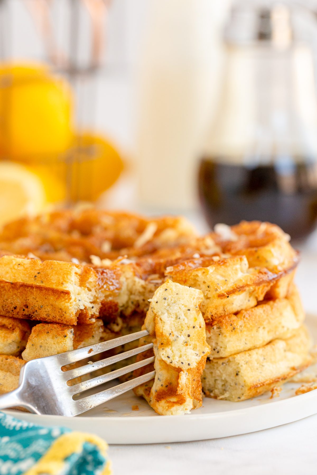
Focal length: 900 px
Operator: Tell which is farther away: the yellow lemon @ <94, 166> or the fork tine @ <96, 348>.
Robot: The yellow lemon.
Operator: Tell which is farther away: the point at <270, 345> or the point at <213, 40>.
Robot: The point at <213, 40>.
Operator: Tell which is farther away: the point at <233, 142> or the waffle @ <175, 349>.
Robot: The point at <233, 142>.
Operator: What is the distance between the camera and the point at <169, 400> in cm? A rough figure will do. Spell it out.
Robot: Thirty-six centimetres.
